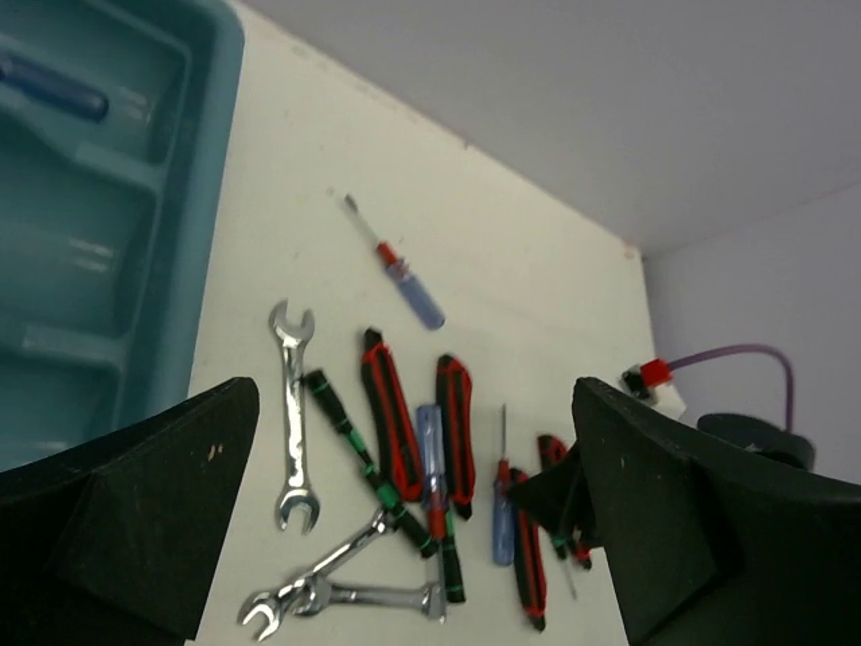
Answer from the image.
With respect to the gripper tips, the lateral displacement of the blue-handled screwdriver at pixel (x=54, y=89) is 0.245 meters to the left.
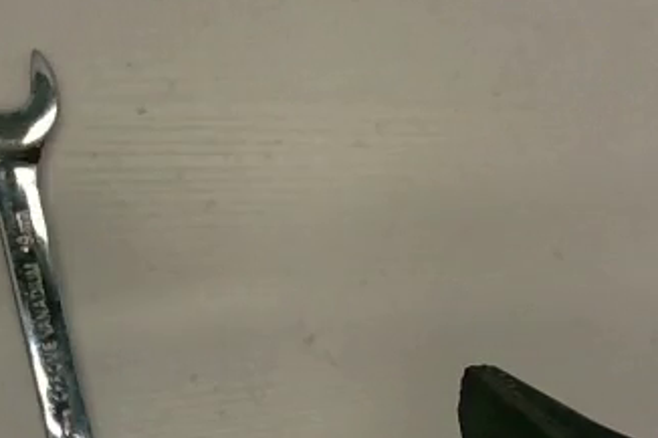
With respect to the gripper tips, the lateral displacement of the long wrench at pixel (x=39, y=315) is 0.064 meters to the left.
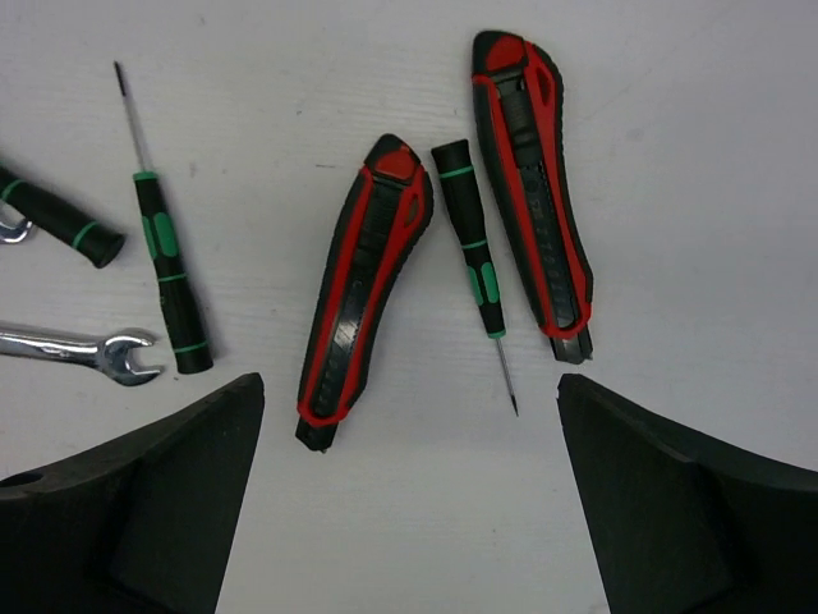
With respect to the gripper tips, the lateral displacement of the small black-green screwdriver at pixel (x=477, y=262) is 0.033 meters to the right.
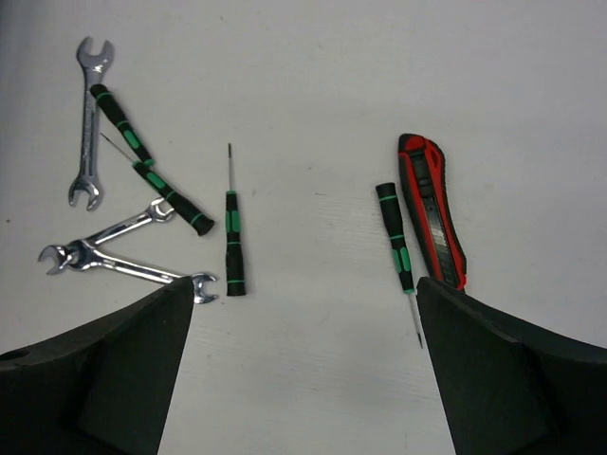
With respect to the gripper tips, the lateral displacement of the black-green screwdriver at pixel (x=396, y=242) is 0.080 meters to the right.
